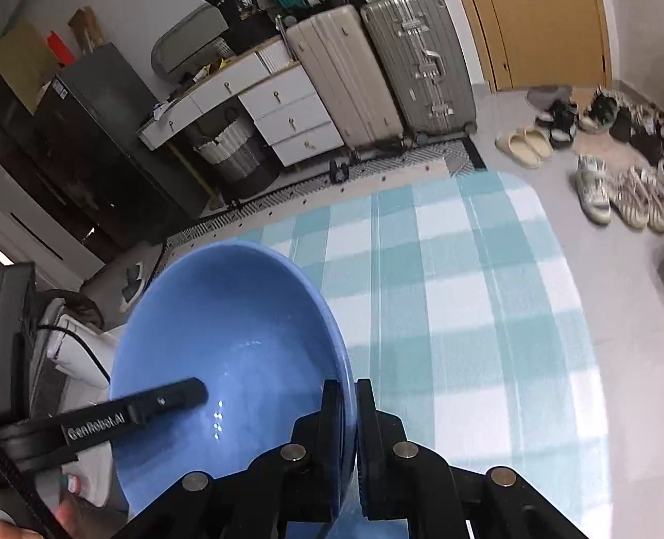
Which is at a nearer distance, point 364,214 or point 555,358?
point 555,358

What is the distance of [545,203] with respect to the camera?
2.986 ft

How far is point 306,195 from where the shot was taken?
1522 millimetres

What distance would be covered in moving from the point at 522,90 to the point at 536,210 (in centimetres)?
169.6

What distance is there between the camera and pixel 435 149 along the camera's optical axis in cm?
133.3

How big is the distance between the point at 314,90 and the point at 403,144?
488 millimetres

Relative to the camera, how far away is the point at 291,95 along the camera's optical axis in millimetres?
1298

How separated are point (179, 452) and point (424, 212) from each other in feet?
1.467

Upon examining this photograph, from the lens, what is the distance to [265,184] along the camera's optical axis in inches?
69.29

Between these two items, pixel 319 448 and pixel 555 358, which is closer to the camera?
pixel 319 448

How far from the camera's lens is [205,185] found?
1.845 m

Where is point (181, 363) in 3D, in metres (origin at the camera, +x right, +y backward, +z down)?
(-0.102, -0.190, 0.061)

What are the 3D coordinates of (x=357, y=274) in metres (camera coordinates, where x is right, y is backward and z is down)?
(0.037, -0.454, 0.007)

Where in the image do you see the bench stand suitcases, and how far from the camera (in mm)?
(412, 65), 1098 mm

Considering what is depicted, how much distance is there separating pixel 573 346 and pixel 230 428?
0.340 metres

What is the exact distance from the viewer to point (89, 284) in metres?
2.528

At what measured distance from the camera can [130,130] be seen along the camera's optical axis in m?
1.487

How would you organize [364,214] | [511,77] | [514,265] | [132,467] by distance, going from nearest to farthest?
[132,467]
[514,265]
[364,214]
[511,77]
